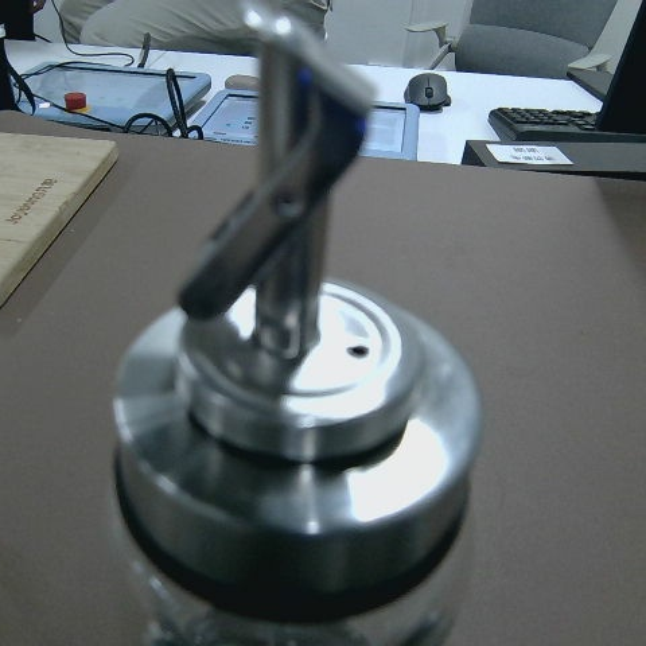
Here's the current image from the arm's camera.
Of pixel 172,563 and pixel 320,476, pixel 320,476 is higher.
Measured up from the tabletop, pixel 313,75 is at 19.0 cm.
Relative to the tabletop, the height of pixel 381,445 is 10.3 cm.
